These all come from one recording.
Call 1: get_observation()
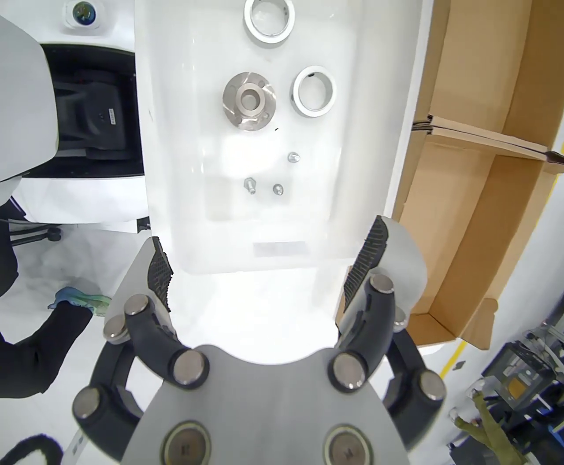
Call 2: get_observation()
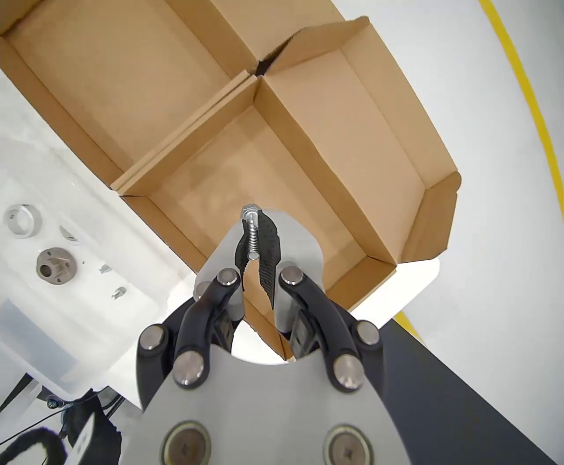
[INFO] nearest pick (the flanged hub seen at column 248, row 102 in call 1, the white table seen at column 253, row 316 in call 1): the flanged hub
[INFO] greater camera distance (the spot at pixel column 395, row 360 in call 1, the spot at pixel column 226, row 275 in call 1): the spot at pixel column 226, row 275 in call 1
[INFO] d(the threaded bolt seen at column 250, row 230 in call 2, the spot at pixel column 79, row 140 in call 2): 27.8cm
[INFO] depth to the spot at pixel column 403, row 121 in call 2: 36.2cm
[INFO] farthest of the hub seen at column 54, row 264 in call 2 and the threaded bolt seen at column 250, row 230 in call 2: the hub
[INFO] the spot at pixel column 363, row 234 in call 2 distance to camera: 31.6cm
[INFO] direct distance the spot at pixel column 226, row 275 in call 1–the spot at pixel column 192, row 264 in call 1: 12.3cm
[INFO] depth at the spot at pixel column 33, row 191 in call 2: 28.4cm
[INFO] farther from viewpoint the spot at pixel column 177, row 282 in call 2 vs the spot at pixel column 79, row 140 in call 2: the spot at pixel column 177, row 282 in call 2
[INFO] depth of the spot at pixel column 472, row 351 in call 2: 134.8cm
